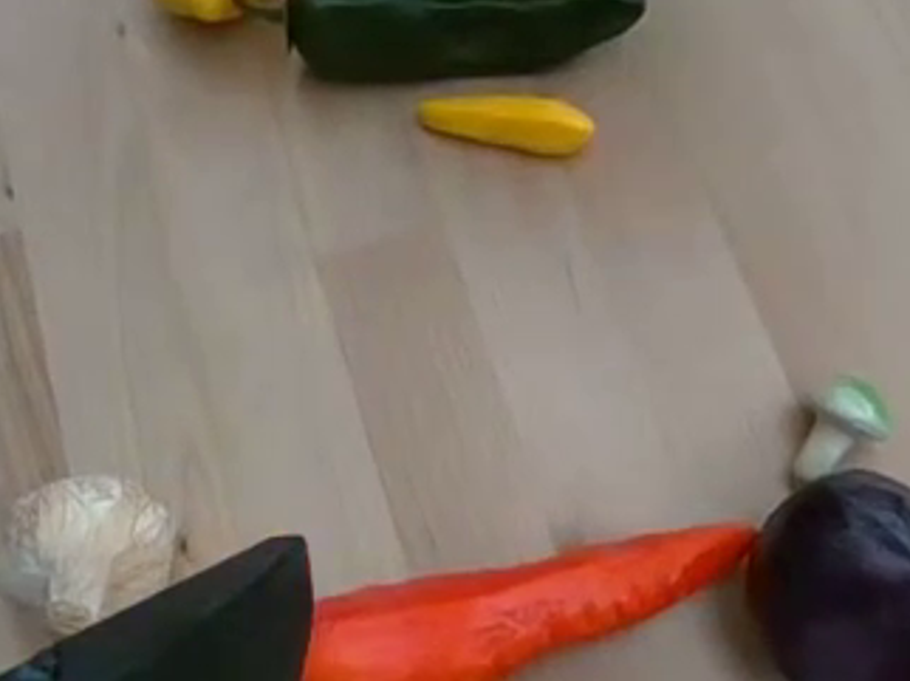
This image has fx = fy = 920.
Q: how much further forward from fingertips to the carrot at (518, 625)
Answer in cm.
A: Around 12.8 centimeters to go.
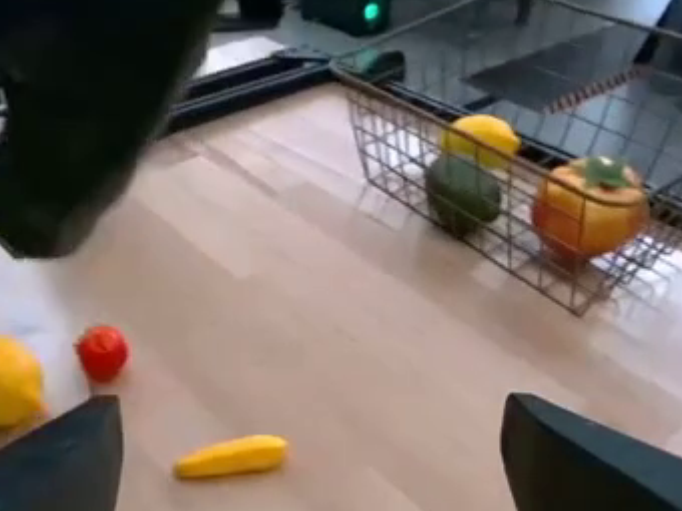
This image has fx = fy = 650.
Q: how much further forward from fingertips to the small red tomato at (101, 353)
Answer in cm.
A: Around 29.4 centimeters to go.
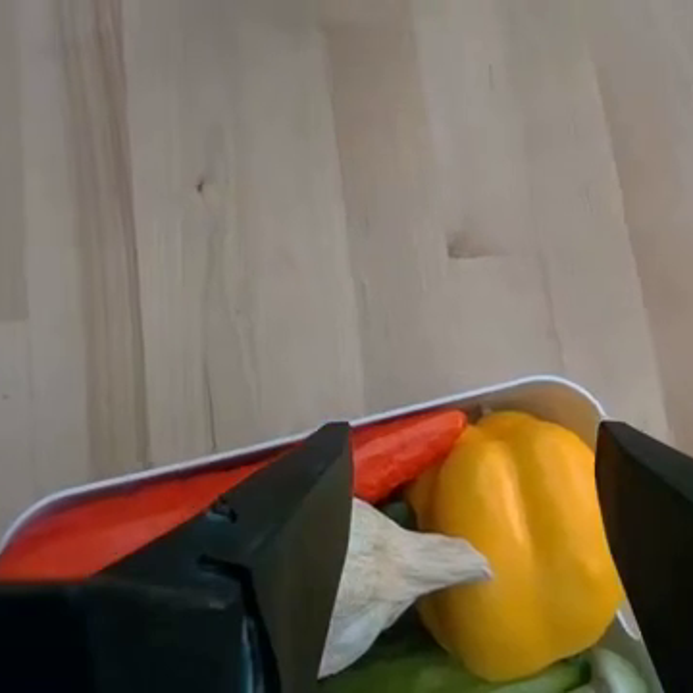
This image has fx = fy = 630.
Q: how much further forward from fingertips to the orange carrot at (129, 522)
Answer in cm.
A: Around 5.2 centimeters to go.
